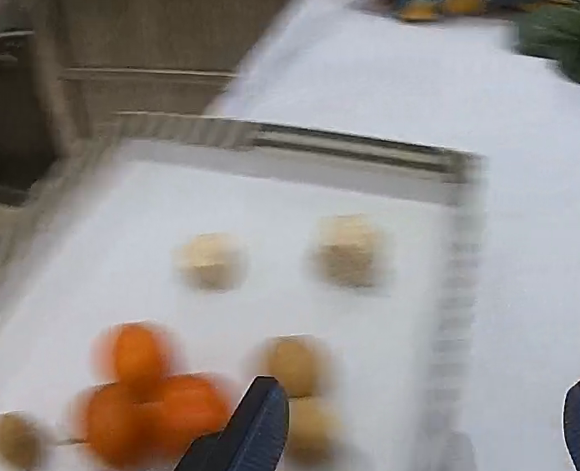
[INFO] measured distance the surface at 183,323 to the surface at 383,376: 3.7 inches
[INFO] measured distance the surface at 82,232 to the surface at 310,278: 5.6 inches
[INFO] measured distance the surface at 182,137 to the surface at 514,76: 11.1 inches
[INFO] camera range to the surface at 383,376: 7.9 inches
